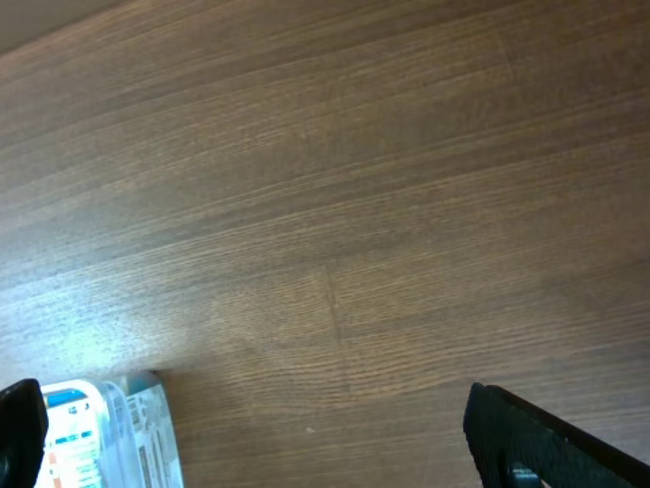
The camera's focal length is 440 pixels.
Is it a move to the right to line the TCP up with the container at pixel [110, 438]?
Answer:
No
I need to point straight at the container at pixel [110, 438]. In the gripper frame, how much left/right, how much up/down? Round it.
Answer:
Left: 0.10 m / down: 0.15 m
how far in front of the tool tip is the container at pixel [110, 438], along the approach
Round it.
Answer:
0.12 m
